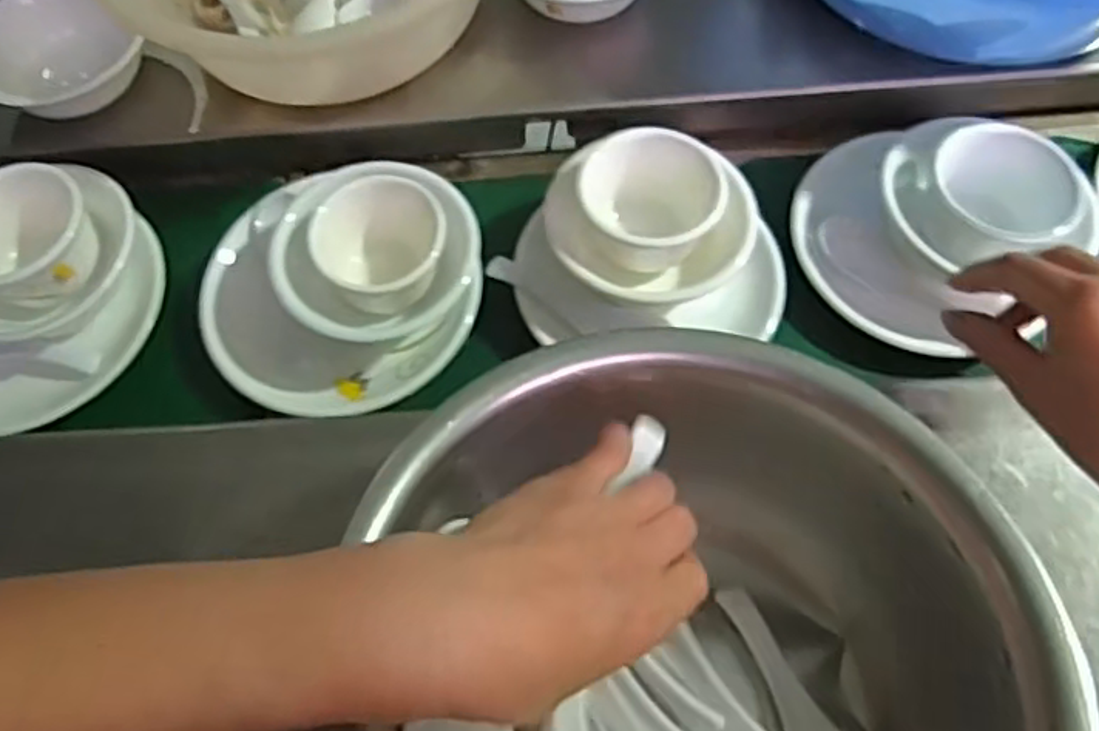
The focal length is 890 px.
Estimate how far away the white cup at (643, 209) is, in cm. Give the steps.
Edges: (576, 192), (729, 193)
Actual span ≈ 8.7 cm
Apparent span = √((729 - 576)² + (193 - 192)²) = 153 px
Distance = focal length × actual span / apparent span = 890 × 8.7 / 153 = 50.6 cm
